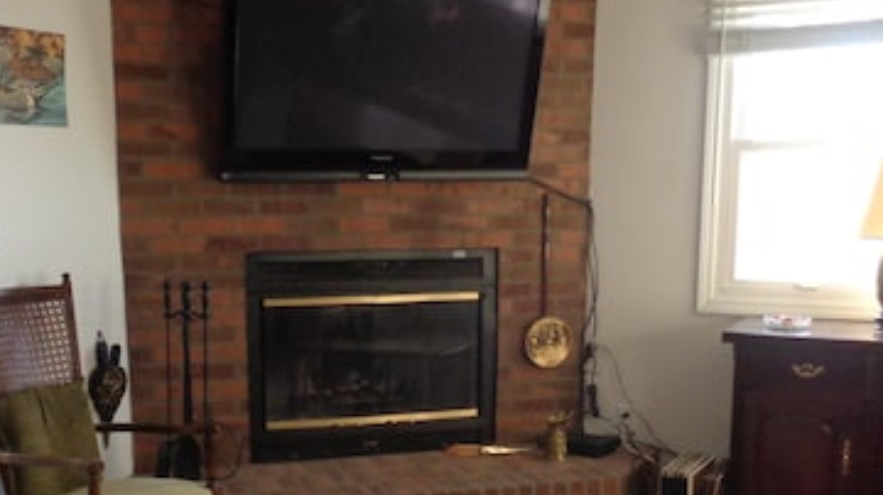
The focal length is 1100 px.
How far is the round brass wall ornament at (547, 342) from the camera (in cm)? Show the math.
Edge pixels: (547, 315), (547, 370)
Physical span ≈ 22.7 cm
Apparent span = 370 − 315 = 55 px
Depth = focal length × physical span ÷ apparent span = 1100 × 22.7 ÷ 55 = 454.0 cm
